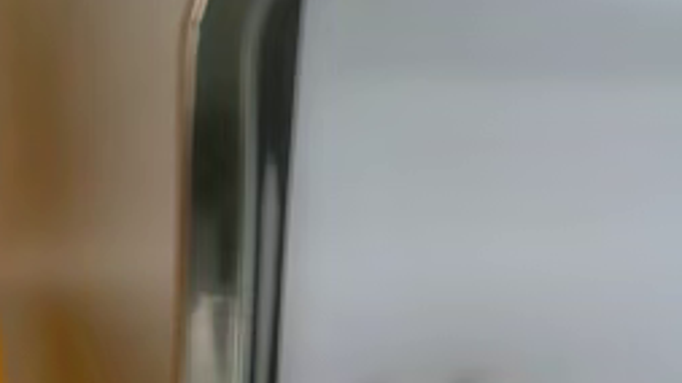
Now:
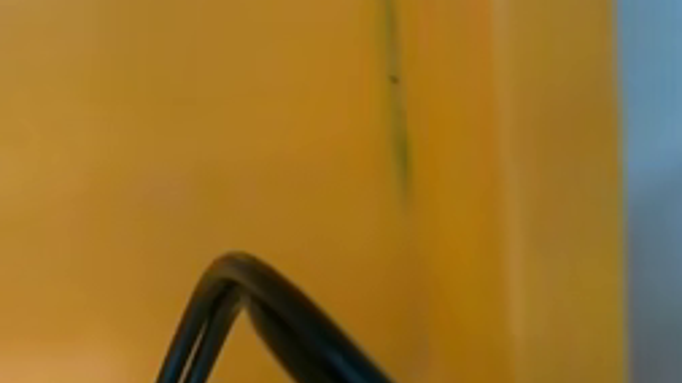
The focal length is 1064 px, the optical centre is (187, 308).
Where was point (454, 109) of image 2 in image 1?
out of view
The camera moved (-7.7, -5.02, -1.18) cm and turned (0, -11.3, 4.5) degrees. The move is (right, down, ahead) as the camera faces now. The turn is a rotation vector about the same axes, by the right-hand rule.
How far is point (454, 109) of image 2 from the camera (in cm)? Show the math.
Same point in image 1: out of view, so can't triangulate
Estimated depth ≈ 16.8 cm
